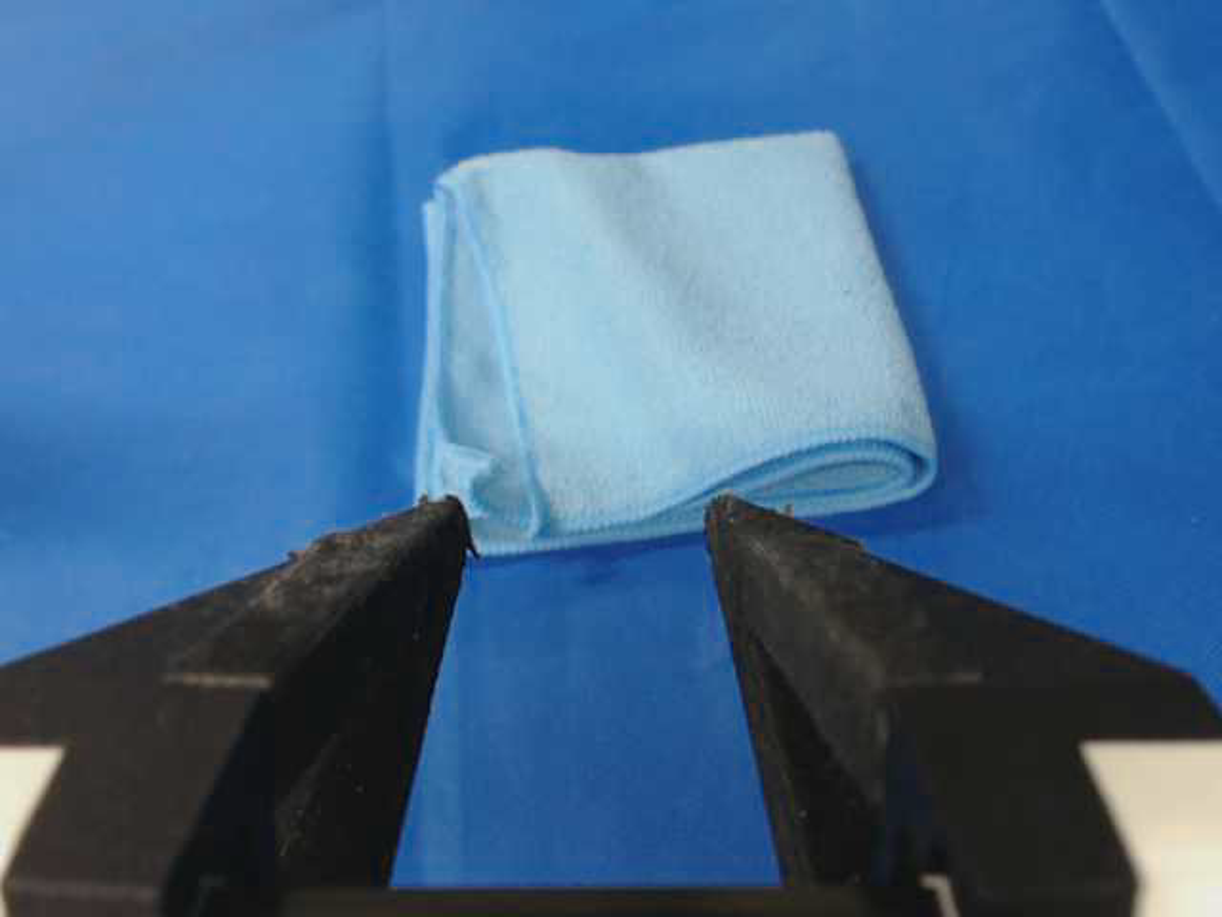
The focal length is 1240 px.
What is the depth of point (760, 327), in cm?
37.8
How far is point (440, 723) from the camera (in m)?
0.34
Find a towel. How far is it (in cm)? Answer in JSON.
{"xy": [663, 325], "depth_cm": 38.3}
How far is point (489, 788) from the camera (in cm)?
32.6
